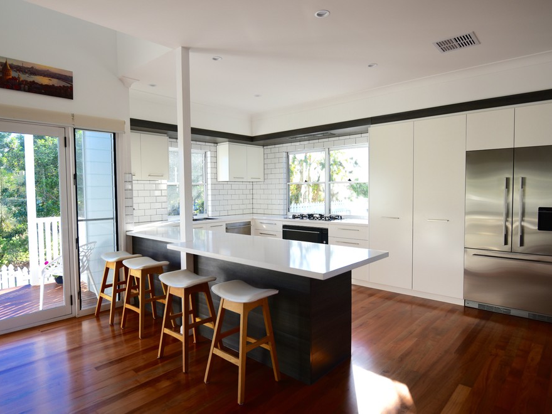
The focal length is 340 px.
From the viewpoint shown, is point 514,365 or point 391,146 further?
point 391,146

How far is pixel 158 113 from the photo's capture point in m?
4.79

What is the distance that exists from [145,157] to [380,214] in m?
3.27

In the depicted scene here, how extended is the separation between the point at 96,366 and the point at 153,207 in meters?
2.74

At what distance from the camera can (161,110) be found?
15.8ft

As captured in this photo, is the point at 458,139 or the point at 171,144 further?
the point at 171,144

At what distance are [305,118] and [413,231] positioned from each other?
2.38 metres

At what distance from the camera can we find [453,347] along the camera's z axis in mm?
3003

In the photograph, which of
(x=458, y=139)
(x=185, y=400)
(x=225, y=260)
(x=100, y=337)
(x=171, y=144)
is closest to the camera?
(x=185, y=400)

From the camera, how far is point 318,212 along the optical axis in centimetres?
596

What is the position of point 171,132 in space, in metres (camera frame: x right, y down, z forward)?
(-1.50, -1.08, 4.86)

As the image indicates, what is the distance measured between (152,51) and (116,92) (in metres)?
0.87

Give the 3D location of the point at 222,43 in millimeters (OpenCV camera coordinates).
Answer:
(-484, -1469, 3056)

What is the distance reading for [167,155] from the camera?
16.0 ft

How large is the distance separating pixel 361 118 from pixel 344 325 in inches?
119

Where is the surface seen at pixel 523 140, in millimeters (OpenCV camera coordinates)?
(2544, -682, 3582)

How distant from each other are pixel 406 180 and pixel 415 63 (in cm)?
140

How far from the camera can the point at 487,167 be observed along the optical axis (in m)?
3.79

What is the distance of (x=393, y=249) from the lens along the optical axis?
451 cm

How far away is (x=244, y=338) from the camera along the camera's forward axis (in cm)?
228

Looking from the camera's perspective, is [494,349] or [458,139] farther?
[458,139]

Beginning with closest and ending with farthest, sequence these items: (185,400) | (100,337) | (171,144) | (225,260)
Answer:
(185,400), (225,260), (100,337), (171,144)

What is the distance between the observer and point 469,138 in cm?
390
